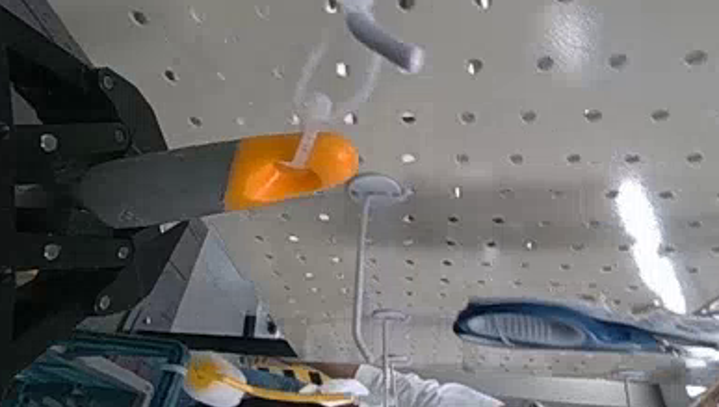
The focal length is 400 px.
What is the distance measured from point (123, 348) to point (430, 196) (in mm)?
246

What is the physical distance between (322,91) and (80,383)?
427mm

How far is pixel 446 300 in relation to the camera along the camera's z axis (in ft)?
1.20

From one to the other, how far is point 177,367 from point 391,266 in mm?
174

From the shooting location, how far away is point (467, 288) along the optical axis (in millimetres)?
346

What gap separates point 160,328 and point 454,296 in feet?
1.79

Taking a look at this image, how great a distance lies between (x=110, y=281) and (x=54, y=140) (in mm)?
38

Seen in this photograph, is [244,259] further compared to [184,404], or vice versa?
[184,404]

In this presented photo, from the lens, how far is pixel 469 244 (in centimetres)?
28.9

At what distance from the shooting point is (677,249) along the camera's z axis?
0.27 metres

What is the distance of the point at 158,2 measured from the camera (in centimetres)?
16.8

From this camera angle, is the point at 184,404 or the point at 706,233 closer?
the point at 706,233

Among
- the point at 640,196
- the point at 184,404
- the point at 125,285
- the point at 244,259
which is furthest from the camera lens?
the point at 184,404

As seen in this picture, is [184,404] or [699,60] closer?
[699,60]

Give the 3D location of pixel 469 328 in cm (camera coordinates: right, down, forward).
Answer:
(5.4, 6.1, 19.7)

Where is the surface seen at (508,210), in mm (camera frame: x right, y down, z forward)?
(93, 5, 254)

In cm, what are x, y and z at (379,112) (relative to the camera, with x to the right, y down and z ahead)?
(1.0, -4.6, 20.3)

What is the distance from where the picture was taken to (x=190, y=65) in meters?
0.19

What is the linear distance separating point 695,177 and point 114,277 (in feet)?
0.89

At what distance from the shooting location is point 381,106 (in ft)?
0.66

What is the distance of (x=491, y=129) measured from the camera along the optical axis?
0.670ft

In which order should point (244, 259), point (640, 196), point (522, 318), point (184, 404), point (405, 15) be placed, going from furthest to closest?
point (184, 404) → point (244, 259) → point (640, 196) → point (522, 318) → point (405, 15)

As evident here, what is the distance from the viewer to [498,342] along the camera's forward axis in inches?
8.04
